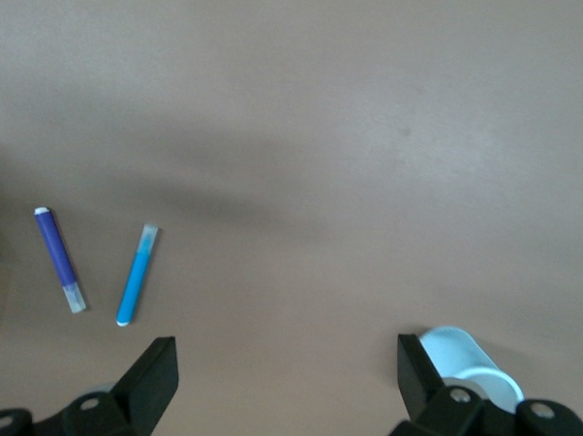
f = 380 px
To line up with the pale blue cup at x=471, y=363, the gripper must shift right.
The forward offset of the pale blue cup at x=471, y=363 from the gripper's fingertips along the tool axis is 20.8 centimeters.
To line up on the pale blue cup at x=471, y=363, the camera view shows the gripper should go down.
